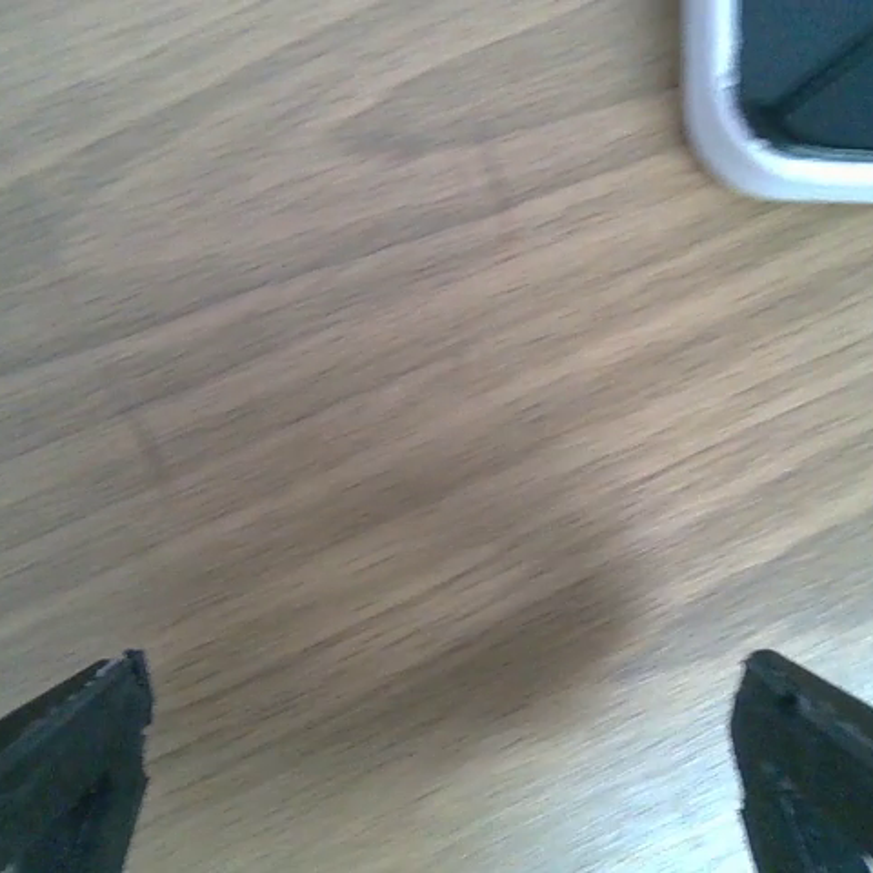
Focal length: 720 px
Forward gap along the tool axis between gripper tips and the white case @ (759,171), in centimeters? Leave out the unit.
4
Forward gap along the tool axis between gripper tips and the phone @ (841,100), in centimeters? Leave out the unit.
4
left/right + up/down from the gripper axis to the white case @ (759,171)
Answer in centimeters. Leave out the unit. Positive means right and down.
(5, -6)
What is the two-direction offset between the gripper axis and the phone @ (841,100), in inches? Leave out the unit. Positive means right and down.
(2, -3)
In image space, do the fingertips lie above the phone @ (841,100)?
no
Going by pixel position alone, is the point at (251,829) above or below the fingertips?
below
